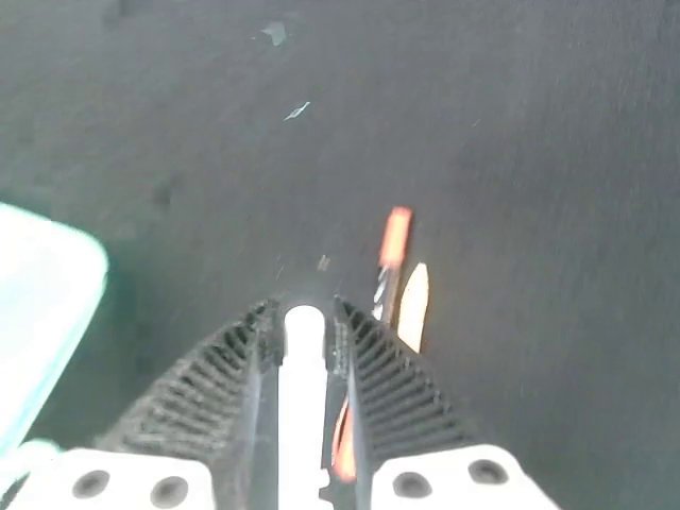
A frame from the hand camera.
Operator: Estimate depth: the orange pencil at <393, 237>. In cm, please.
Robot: 23.2 centimetres
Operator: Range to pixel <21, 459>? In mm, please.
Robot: 242 millimetres
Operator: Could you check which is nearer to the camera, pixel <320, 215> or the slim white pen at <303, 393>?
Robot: the slim white pen at <303, 393>
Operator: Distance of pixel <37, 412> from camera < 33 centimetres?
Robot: yes
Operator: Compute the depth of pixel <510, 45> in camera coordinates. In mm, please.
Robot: 220 millimetres
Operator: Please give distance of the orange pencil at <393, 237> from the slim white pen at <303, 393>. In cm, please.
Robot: 11.6 centimetres
